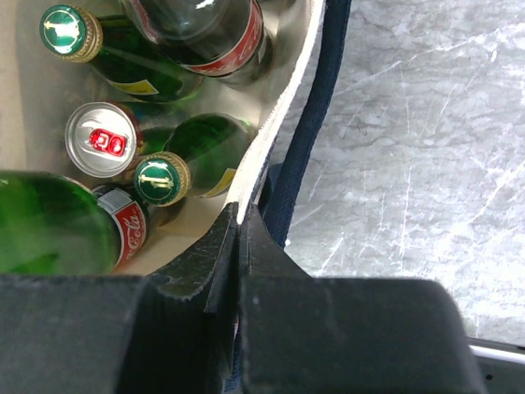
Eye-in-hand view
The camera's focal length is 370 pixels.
### how far ahead along the gripper direction is the can near column 109, row 136
Measure in mm.
92 mm

### Is the pointing axis of your fingers within 30 mm of the Coca-Cola bottle near column 190, row 1? Answer yes or no.
No

### Which way, and how far, should the hand shift sideways to be centered on the can near column 109, row 136, in mm?
Left 93 mm

### Along the approach vector, what's the offset from the TCP to the Coca-Cola bottle near column 190, row 1, in mm?
74 mm

### How far the fingers are from the green bottle near column 109, row 43, in mm?
141 mm

